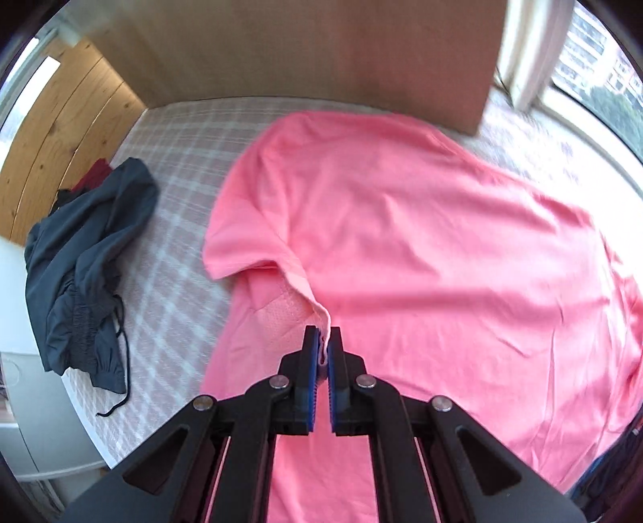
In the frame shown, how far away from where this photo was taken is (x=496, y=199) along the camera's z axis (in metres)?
0.153

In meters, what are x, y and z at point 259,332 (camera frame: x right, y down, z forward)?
(-0.040, 0.042, 0.159)

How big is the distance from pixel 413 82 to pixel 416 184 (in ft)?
0.347

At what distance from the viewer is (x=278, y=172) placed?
0.190m

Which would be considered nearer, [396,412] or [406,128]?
[396,412]

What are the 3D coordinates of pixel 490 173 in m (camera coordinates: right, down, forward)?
(0.140, -0.078, 0.156)

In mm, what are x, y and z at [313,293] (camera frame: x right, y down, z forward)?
(-4, 15, 159)

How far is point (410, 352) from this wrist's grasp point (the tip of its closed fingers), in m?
0.066

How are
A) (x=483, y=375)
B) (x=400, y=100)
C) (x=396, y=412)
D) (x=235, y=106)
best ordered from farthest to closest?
(x=235, y=106), (x=400, y=100), (x=483, y=375), (x=396, y=412)

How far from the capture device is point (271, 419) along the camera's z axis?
6.3 centimetres

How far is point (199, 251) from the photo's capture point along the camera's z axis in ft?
0.720

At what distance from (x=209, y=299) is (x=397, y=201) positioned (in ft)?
0.578

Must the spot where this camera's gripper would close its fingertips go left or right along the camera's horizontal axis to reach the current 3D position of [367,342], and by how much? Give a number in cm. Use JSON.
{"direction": "right", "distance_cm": 3.0}

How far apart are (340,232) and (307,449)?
0.549ft

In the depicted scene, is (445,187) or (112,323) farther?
(112,323)

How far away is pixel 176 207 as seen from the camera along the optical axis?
0.798 feet

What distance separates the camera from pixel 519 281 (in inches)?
5.67

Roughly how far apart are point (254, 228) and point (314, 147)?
0.088 meters

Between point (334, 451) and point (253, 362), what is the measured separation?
95mm

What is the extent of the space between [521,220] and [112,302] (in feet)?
1.473

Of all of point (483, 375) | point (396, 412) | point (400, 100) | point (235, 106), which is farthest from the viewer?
point (235, 106)

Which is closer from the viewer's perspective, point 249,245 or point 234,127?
point 249,245

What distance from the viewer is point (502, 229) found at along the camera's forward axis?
153mm

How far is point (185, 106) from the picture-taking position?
0.296 metres

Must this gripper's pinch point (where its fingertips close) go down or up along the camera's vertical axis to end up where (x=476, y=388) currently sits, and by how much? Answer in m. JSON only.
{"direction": "down", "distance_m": 0.052}

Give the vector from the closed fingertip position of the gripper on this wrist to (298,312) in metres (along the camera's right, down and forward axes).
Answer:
(-0.014, -0.010, 0.025)

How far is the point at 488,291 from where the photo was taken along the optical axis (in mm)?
148
